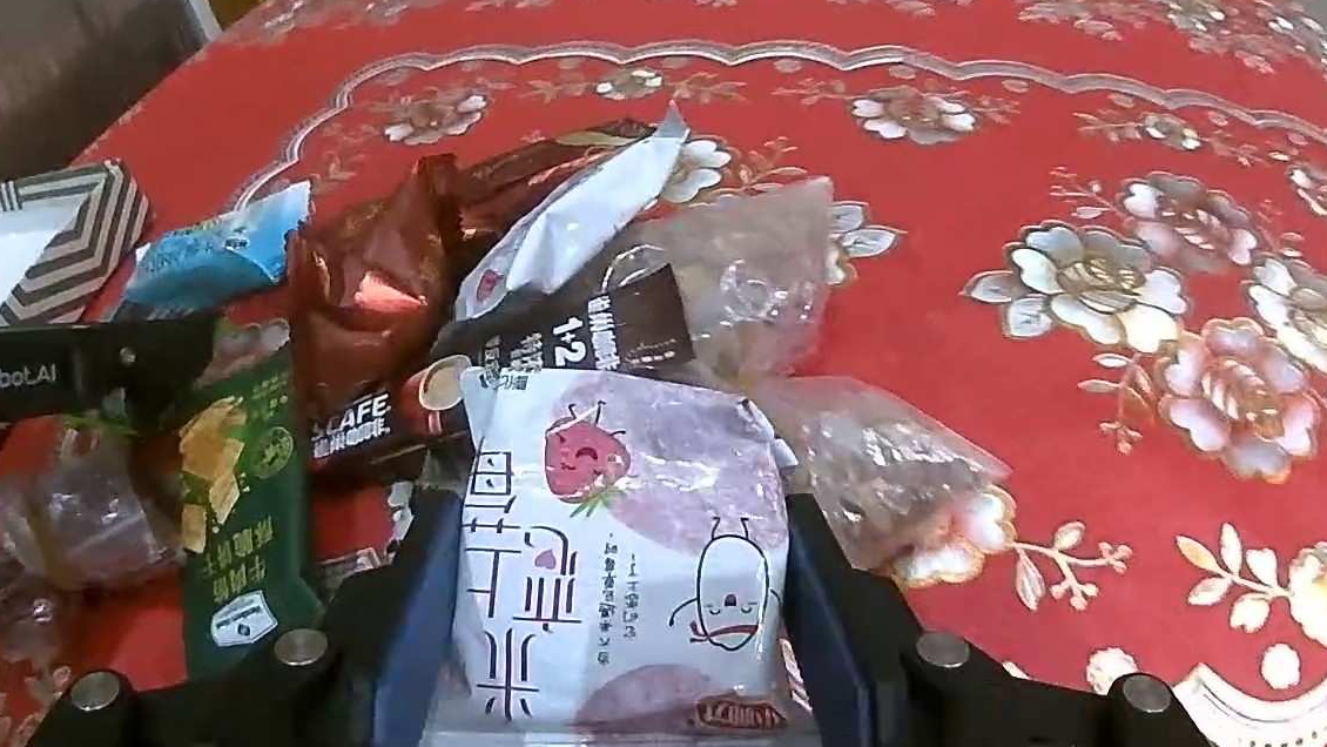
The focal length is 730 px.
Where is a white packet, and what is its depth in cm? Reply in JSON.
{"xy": [564, 231], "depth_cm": 16.0}
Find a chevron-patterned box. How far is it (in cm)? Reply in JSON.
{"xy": [81, 269], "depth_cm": 25.4}
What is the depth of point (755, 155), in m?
0.247
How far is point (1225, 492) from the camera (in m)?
0.132
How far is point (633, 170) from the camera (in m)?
0.173
